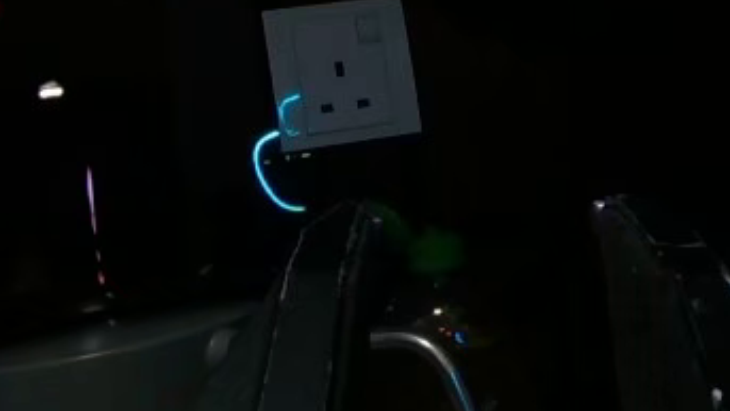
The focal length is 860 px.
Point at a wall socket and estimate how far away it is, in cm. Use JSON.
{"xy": [341, 67], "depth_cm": 51.4}
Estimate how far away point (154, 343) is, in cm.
35.3
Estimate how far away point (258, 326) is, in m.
0.080
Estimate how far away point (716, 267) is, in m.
0.085
